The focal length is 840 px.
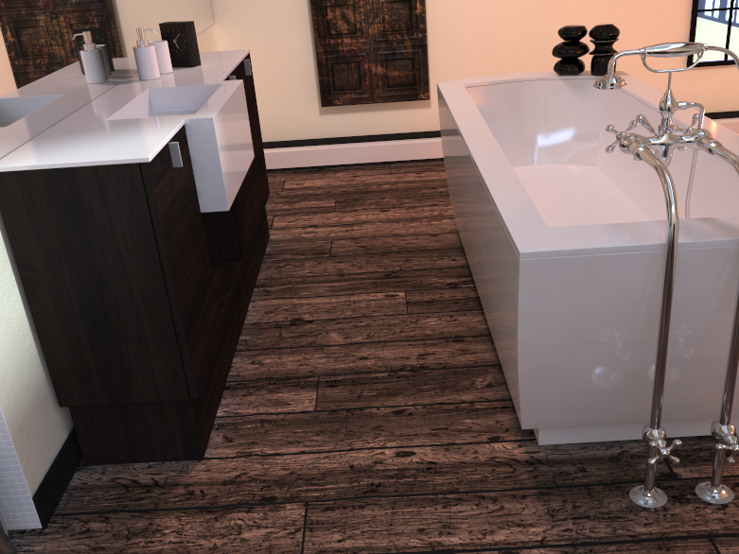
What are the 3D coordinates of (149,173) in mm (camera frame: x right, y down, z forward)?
(-494, -233, 1889)

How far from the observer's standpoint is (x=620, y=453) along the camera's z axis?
2.18 meters

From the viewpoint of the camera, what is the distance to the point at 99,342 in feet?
6.85

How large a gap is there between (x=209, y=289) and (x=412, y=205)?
6.45ft

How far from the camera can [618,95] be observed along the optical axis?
334 centimetres

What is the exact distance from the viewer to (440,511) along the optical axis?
202cm

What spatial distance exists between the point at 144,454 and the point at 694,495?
4.64 feet

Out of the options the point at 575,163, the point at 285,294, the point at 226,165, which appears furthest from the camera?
the point at 575,163

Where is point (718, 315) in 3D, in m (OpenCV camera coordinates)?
(0.77, 0.08, 1.85)

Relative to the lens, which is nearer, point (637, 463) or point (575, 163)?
point (637, 463)

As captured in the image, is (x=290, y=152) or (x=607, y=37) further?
(x=290, y=152)

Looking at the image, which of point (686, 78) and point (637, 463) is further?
point (686, 78)

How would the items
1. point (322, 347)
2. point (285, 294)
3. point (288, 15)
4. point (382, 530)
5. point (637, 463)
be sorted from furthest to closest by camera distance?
1. point (288, 15)
2. point (285, 294)
3. point (322, 347)
4. point (637, 463)
5. point (382, 530)

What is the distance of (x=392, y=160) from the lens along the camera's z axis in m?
4.94

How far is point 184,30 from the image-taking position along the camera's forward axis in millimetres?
3110

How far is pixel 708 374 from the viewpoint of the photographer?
1989 mm

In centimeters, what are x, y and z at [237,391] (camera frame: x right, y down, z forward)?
(-41, 36, 260)

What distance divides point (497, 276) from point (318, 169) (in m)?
2.96

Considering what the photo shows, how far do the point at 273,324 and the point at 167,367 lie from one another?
919 millimetres

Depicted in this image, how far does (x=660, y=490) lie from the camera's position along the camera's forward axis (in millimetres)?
2026

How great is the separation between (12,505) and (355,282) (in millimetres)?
1628

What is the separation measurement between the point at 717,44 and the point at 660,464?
3583 mm

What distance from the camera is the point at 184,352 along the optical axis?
2.10 metres
